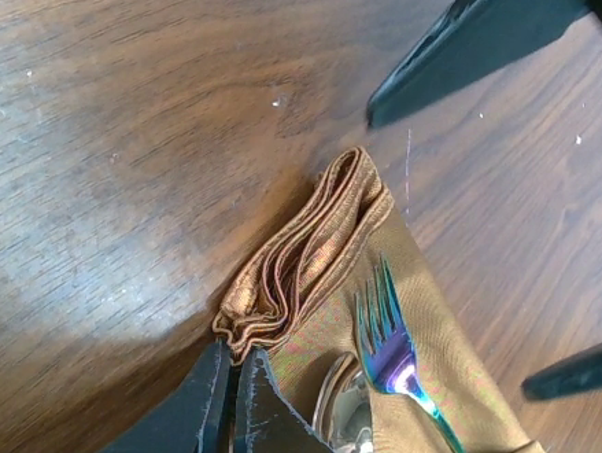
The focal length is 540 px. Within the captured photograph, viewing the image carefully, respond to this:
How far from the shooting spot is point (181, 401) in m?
0.098

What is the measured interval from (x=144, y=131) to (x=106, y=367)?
2.37 inches

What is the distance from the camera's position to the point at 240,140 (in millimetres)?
157

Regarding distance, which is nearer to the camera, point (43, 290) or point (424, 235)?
point (43, 290)

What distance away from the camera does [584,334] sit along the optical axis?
32.7cm

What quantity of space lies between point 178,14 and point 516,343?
22.0 cm

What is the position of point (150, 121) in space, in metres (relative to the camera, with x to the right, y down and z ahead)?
(-0.039, -0.027, 0.137)

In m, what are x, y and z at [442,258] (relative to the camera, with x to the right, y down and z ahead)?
(0.058, 0.014, 0.225)

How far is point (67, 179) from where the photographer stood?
12.3 cm

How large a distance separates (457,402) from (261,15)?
0.159 meters

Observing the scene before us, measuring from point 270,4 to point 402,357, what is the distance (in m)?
0.124

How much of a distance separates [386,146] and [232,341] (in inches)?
3.79

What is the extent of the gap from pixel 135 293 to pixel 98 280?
10 millimetres

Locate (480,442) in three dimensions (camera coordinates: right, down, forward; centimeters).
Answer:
(7.5, 9.0, 22.0)

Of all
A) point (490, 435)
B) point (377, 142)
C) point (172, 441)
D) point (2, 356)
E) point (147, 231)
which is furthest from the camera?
point (490, 435)

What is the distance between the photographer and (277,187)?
16.6 centimetres

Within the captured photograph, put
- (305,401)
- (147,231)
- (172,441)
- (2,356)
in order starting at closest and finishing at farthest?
(172,441) < (2,356) < (147,231) < (305,401)

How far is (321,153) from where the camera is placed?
0.586 feet

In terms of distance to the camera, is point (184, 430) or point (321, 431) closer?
point (184, 430)

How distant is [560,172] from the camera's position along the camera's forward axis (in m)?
0.301

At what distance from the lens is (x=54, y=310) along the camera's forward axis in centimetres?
11.9

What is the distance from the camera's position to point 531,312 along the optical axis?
0.916 ft

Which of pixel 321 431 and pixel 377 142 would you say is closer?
pixel 321 431
